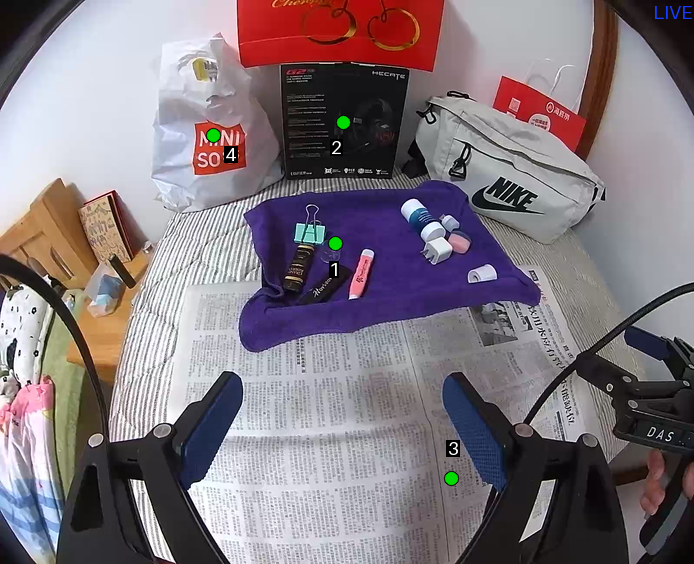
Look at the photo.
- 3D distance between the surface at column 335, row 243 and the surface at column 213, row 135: 25.3 cm.
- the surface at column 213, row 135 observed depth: 30.4 cm.
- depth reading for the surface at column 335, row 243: 36.8 cm.
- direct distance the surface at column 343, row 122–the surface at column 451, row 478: 52.2 cm.
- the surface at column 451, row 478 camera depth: 19.9 cm.
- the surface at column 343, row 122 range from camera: 38.4 cm.
